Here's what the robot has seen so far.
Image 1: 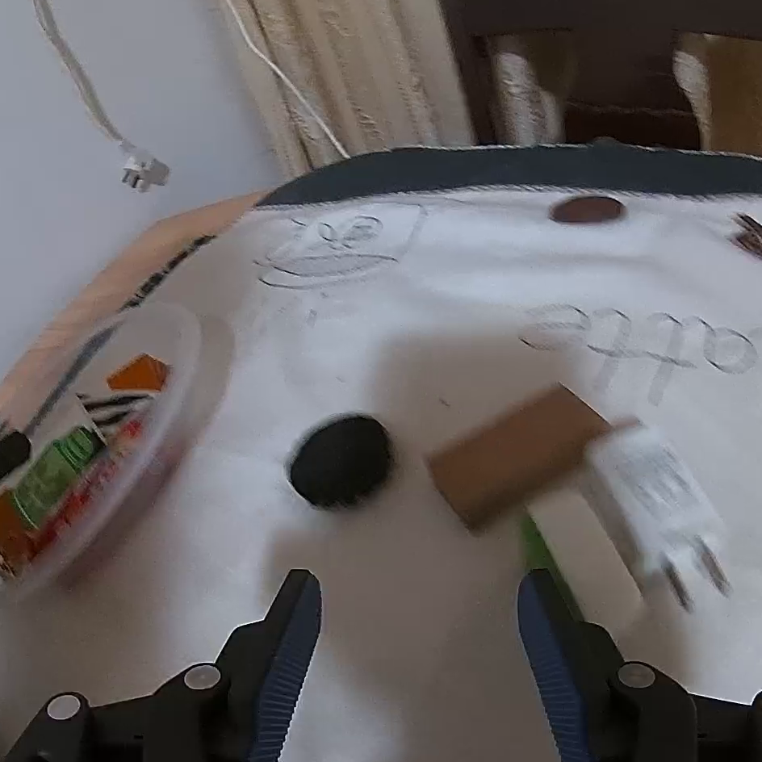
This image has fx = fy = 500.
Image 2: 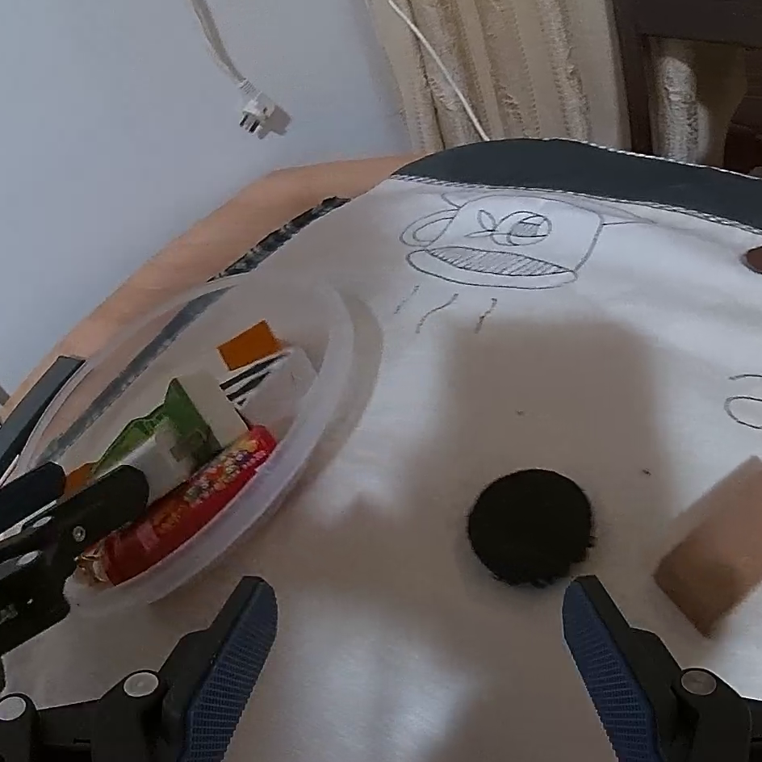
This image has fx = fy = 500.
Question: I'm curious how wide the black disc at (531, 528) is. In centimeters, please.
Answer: ~4.1cm

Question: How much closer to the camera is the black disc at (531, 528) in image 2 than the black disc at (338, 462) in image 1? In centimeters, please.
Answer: 2.9cm

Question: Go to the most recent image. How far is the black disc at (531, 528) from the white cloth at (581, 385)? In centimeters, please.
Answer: ~7.6cm

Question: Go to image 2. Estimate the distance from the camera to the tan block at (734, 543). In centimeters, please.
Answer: ~12.9cm

